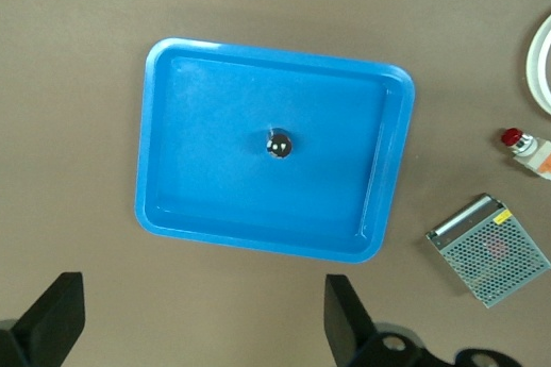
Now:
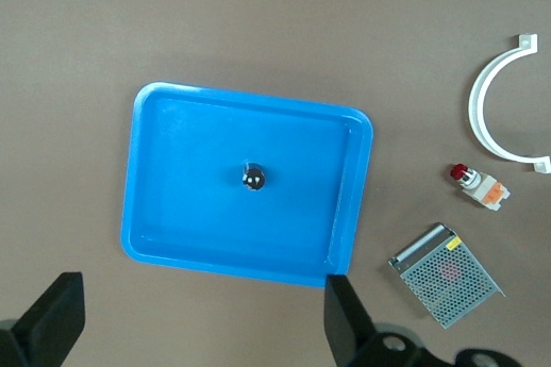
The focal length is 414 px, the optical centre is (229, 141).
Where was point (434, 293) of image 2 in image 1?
[477, 270]
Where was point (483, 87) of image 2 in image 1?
[547, 40]
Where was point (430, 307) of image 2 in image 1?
[471, 285]
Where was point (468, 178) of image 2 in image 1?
[523, 144]
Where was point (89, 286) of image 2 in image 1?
[104, 259]
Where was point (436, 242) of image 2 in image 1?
[482, 214]
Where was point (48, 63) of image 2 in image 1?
[51, 19]
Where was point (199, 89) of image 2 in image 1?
[217, 46]
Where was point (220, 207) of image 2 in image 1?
[242, 177]
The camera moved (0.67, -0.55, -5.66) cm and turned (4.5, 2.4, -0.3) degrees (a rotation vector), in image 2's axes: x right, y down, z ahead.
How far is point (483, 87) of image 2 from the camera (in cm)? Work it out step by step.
Same point in image 1: (547, 40)
Lens distortion: small
With the camera's turn undone = (547, 40) rotated by (-4.5, -2.4, 0.3) degrees = (516, 78)
Parallax in x = 516 - 483 = 33 px
Pixels from centre = 516 - 229 = 287 px
Depth = (focal length * move right - pixels from centre * move ahead) / parallax = (414 * 0.67 - 287 * (-5.66)) / 33 = (277.38 - (-1624.42)) / 33 = 1901.8 / 33 = 57.6 cm
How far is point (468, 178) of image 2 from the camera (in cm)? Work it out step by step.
Same point in image 1: (523, 144)
Lens distortion: small
With the camera's turn undone = (523, 144) rotated by (-4.5, -2.4, 0.3) degrees = (499, 178)
Parallax in x = 499 - 468 = 31 px
Pixels from centre = 499 - 229 = 270 px
Depth = (focal length * move right - pixels from centre * move ahead) / parallax = (414 * 0.67 - 270 * (-5.66)) / 31 = (277.38 - (-1528.2)) / 31 = 1805.58 / 31 = 58.2 cm
